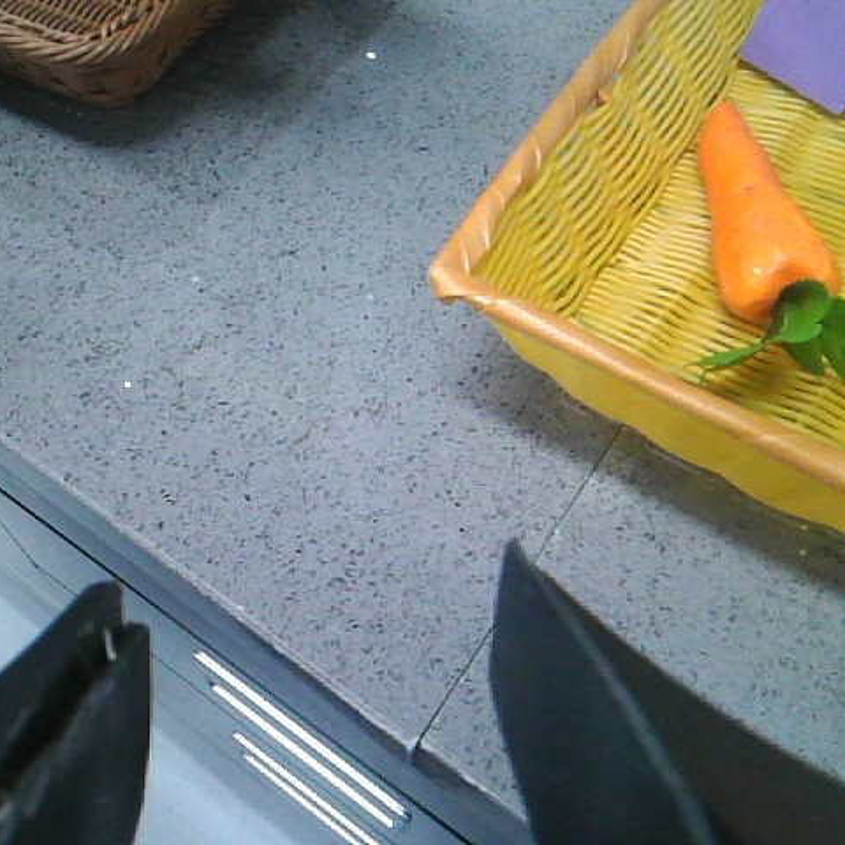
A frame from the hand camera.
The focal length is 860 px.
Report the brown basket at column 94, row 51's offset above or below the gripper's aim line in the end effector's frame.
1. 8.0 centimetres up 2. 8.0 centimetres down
1
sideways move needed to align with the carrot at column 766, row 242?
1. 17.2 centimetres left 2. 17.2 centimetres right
2
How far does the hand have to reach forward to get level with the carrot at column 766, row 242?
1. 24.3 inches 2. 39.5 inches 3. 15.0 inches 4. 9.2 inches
4
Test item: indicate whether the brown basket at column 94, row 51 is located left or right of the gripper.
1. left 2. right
1
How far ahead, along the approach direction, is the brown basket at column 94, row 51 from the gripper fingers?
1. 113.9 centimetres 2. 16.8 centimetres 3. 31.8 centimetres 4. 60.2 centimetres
3
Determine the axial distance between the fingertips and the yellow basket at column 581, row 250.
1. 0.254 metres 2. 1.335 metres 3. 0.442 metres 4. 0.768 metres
1
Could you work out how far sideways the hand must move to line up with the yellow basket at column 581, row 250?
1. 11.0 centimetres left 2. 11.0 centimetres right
2
